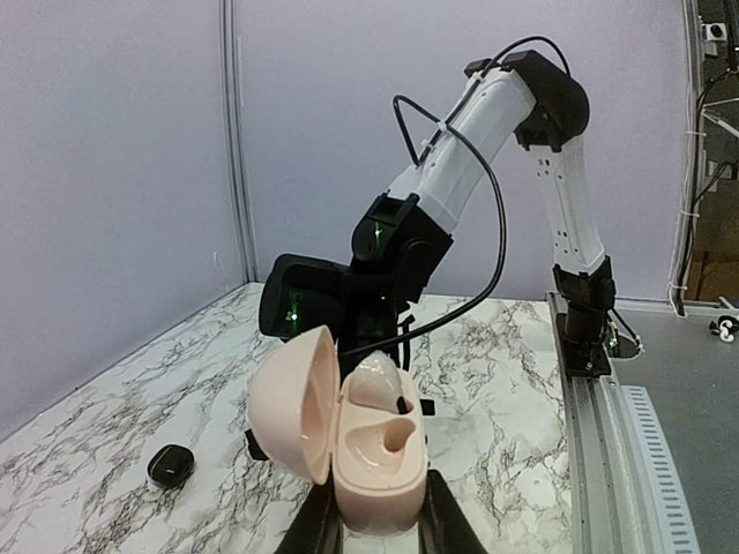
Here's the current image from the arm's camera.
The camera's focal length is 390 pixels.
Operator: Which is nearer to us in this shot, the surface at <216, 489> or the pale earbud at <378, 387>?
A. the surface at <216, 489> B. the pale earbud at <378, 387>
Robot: B
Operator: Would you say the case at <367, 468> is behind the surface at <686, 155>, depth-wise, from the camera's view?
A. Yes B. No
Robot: B
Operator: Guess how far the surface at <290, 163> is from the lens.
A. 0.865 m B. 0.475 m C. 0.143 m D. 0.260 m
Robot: A
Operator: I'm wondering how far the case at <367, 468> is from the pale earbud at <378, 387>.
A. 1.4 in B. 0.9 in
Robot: B
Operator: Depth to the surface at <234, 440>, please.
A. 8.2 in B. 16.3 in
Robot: B
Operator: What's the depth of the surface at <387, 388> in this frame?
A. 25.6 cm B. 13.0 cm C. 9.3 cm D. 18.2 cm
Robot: C
